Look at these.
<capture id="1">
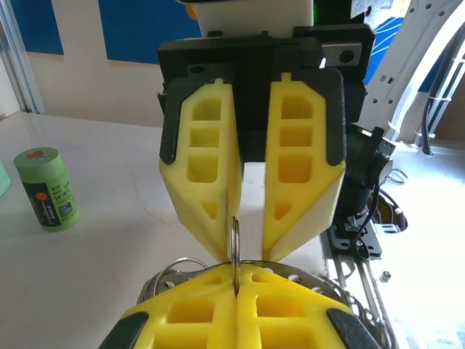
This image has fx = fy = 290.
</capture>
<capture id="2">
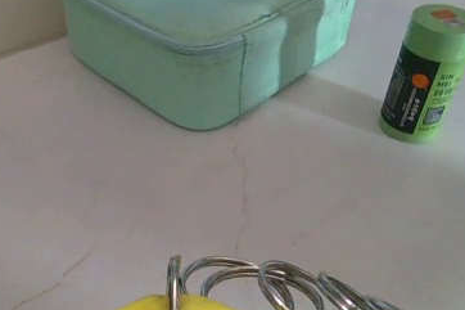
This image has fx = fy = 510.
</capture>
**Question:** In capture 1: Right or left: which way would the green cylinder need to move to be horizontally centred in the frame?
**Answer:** right

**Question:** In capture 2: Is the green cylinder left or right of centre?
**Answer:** right

